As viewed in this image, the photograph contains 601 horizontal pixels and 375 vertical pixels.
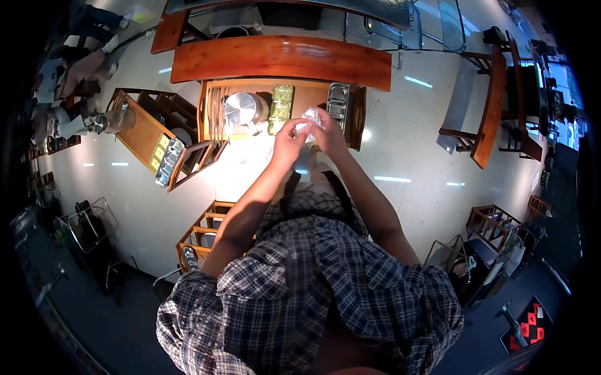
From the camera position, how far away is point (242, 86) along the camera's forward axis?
665 mm

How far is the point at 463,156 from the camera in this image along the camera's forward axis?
1568mm

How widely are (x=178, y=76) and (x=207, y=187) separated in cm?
93.1

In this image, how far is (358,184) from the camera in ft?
1.318

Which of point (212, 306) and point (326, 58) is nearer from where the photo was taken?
point (212, 306)

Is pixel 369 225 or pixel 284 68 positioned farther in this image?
pixel 284 68

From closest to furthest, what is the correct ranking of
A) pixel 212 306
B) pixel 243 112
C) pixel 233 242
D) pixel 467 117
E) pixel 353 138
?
pixel 212 306
pixel 233 242
pixel 243 112
pixel 353 138
pixel 467 117

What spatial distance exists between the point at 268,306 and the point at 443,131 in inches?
77.24

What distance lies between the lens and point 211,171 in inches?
55.90

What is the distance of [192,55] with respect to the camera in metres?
0.769

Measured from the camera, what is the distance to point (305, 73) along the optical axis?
2.696 feet

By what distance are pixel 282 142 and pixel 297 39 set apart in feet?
2.470

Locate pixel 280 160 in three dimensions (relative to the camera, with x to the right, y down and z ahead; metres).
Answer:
(-0.042, -0.043, 0.415)

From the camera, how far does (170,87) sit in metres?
1.186

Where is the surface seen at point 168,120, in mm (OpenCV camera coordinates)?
(-785, -362, 911)

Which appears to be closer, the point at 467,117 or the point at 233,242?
the point at 233,242

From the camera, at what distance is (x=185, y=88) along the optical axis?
1.212m

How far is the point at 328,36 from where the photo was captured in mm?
1129

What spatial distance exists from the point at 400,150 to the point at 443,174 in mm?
675

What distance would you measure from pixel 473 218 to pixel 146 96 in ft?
12.172

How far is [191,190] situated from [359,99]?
142.4 cm

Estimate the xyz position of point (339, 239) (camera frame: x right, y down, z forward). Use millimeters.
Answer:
(59, 87, 273)

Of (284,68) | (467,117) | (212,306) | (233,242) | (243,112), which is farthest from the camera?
(467,117)
